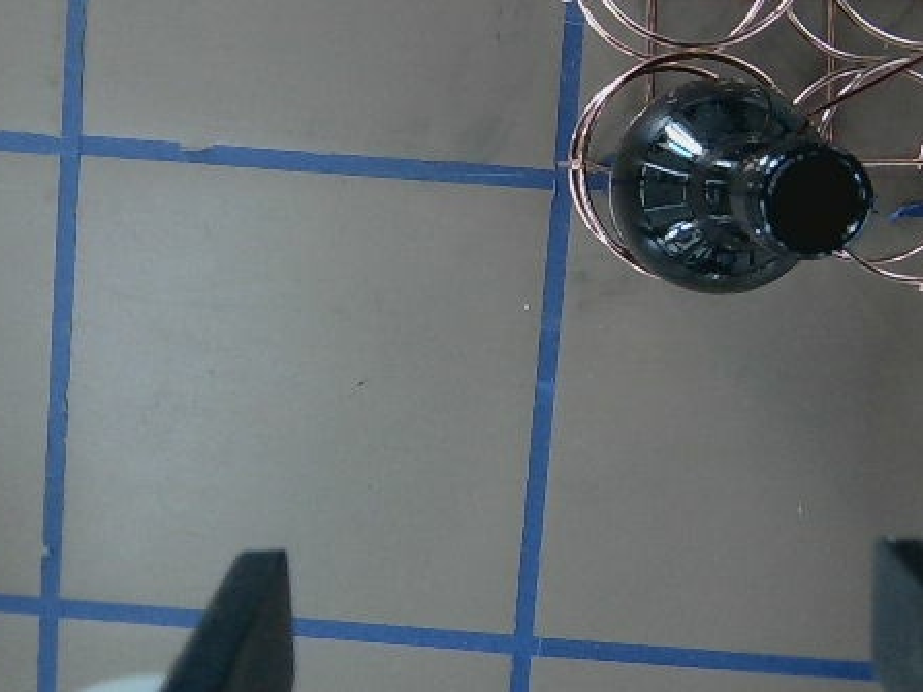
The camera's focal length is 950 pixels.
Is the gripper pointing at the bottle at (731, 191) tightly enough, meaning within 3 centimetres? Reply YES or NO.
NO
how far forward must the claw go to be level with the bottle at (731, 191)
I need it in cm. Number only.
9.8
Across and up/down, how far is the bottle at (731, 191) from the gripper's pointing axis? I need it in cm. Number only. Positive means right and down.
(4.8, -5.6)
